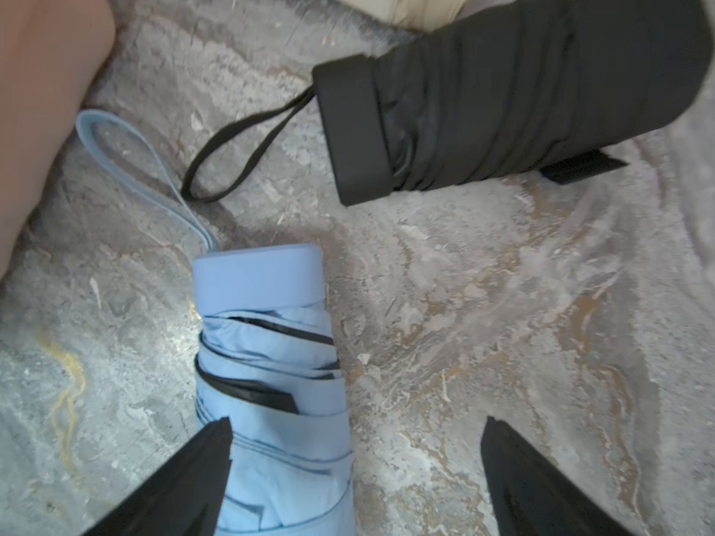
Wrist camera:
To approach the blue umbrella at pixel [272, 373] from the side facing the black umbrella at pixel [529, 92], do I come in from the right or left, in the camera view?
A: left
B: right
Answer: B
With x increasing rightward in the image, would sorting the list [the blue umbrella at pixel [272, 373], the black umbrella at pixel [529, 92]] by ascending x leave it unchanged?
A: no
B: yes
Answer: B
